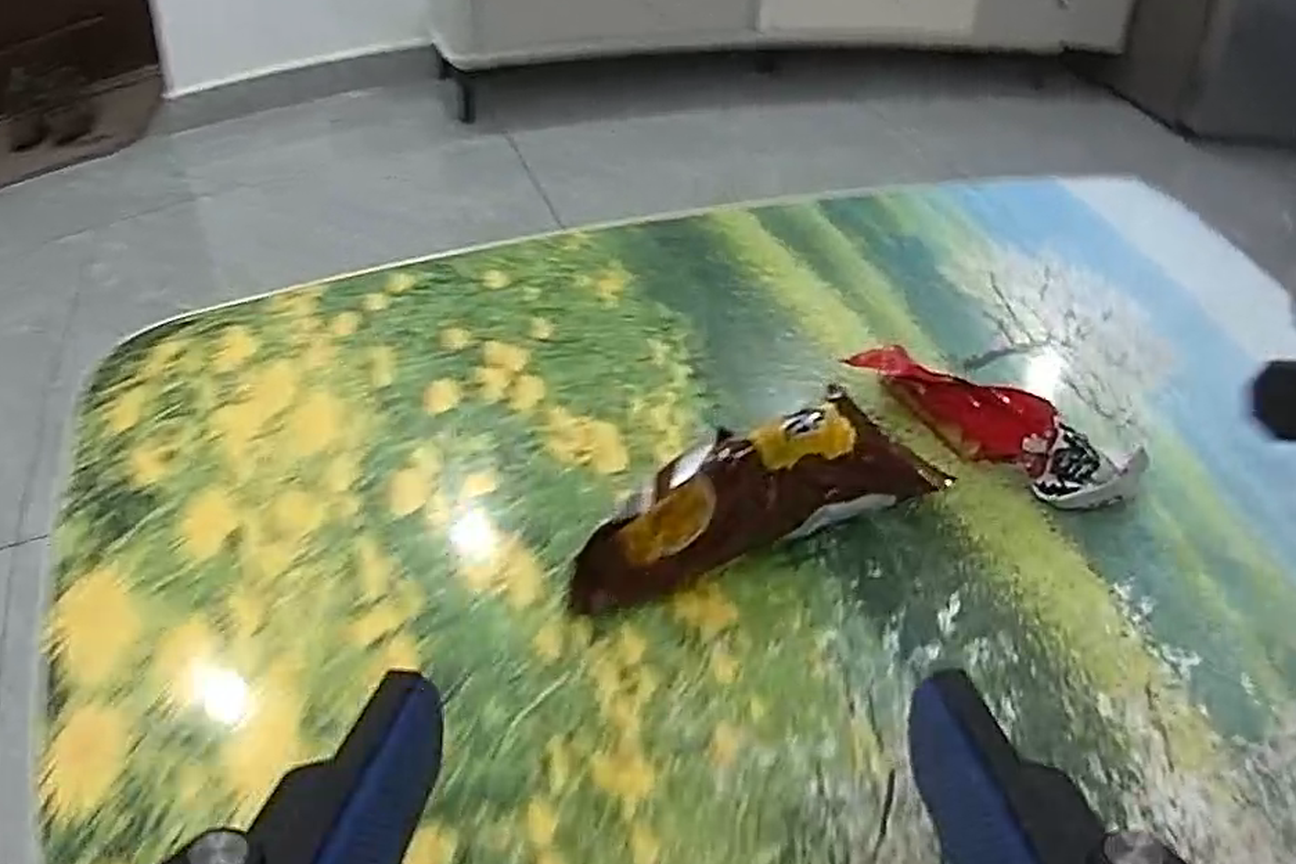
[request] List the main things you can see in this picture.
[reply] There are a brown wrapper, a red and white wrapper, a table printed with a meadow scene, two blue and black gripper fingers, a grey tiled floor and some pale furniture behind.
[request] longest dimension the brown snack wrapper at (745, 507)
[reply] 9.6 cm.
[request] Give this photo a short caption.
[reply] Two crumpled wrappers on a flowery tabletop
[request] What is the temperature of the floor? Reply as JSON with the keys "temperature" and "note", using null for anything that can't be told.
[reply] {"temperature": null, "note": "The floor's temperature can't be told from a photo."}
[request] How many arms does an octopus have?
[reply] An octopus has eight arms.
